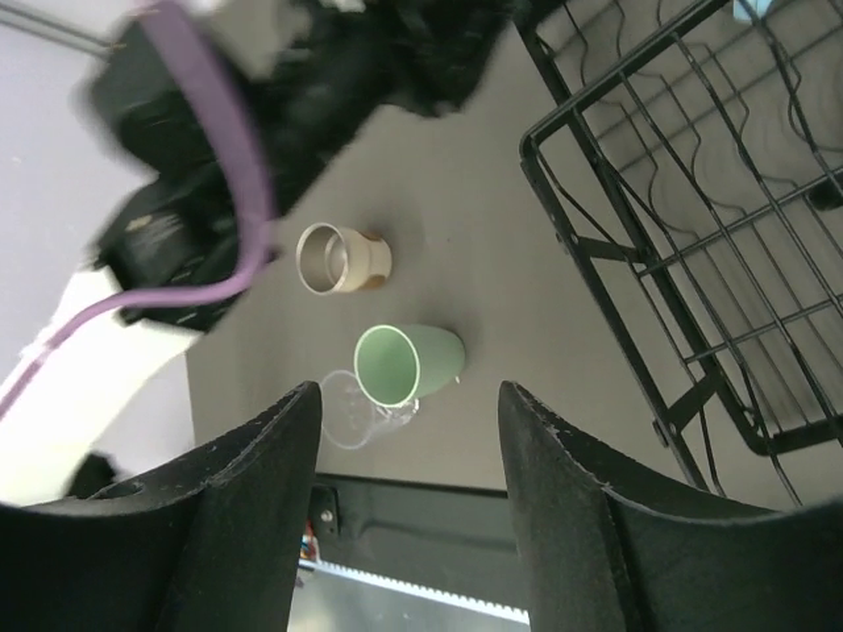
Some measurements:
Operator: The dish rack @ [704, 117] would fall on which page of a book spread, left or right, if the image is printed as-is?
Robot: right
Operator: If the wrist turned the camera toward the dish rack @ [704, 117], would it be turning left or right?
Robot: right
